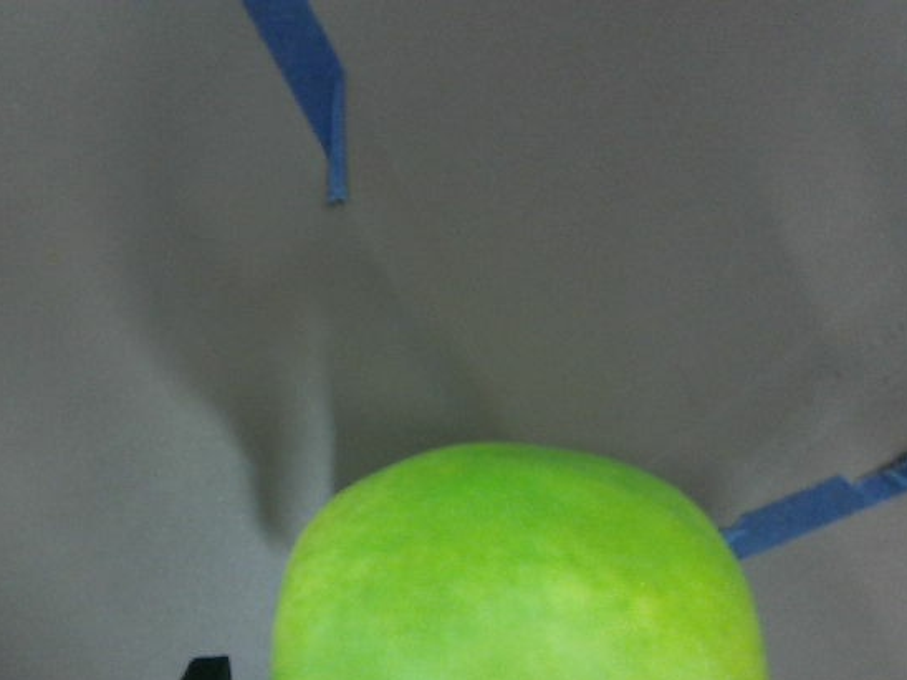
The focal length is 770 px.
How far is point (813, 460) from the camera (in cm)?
15.1
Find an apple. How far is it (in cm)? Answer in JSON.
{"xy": [518, 629], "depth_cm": 12.7}
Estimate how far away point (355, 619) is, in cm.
13.5
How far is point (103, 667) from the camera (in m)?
0.184
